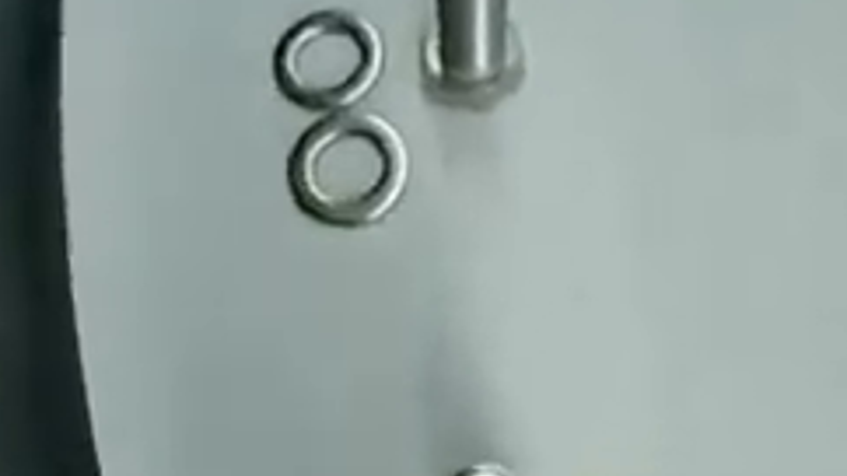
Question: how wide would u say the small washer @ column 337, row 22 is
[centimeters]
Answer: 3.6

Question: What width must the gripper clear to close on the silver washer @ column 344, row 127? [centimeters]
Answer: 3.6

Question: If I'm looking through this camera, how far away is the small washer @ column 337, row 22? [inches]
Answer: 9.4

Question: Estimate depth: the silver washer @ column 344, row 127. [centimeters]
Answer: 22.5

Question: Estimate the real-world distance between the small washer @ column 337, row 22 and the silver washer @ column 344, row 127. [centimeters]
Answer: 3.9

